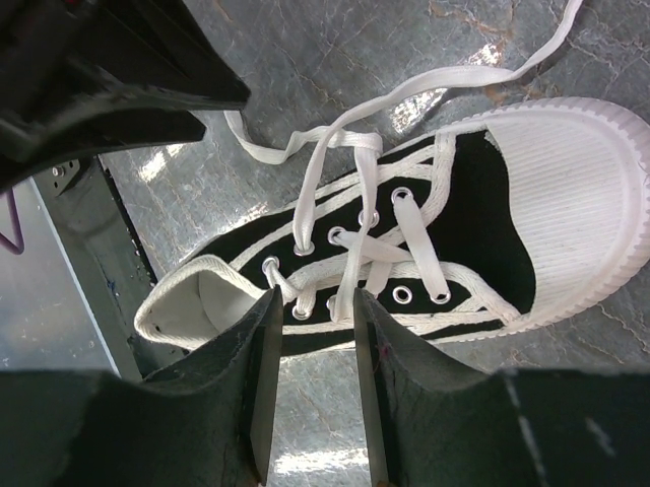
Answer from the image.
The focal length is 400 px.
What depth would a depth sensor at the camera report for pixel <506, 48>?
about 172 mm
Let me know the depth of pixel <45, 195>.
about 413 mm
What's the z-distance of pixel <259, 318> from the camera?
about 113 mm
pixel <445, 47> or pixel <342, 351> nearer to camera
pixel <445, 47>
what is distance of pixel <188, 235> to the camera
about 311 mm
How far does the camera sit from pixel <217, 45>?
about 256 mm
